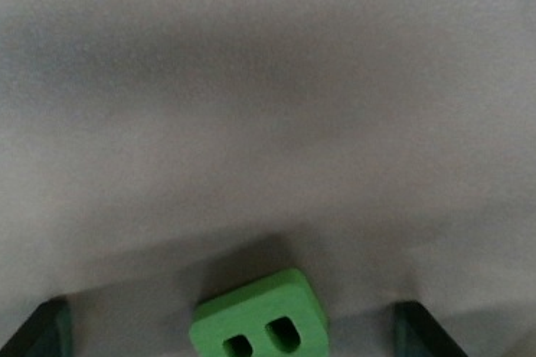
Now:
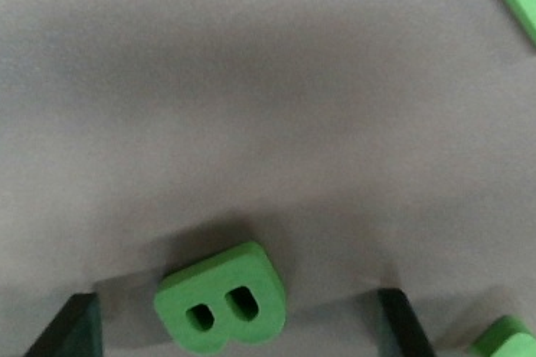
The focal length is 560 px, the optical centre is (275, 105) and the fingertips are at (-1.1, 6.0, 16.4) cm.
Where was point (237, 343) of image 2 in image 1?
out of view
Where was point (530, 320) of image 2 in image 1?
out of view
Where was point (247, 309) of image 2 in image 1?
[288, 340]
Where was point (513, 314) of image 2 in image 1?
out of view
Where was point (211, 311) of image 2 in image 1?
[249, 342]
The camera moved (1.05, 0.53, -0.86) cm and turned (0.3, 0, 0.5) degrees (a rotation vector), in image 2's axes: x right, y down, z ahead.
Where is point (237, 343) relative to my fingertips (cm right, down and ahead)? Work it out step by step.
Same point in image 1: out of view, so can't triangulate
Depth by eye ~ 15.0 cm
Right of the camera = (x - centre x) * depth / focal length = (237 - 275) * 15.0 / 560 = -1.0 cm
Down from the camera = (y - centre y) * depth / focal length = (343 - 105) * 15.0 / 560 = 6.4 cm
Offset = (right, down, depth) - fingertips = (-1.0, 6.4, 15.0) - (-1.1, 6.0, 16.4) = (0.1, 0.4, -1.4) cm
Between the fingers? yes
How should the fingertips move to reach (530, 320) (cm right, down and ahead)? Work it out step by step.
Same point in image 1: out of view, so can't triangulate
Depth by eye ~ 14.5 cm
Right of the camera = (x - centre x) * depth / focal length = (530 - 275) * 14.5 / 560 = 6.6 cm
Down from the camera = (y - centre y) * depth / focal length = (320 - 105) * 14.5 / 560 = 5.6 cm
Offset = (right, down, depth) - fingertips = (6.6, 5.6, 14.5) - (-1.1, 6.0, 16.4) = (7.7, -0.4, -1.9) cm
Between the fingers? no
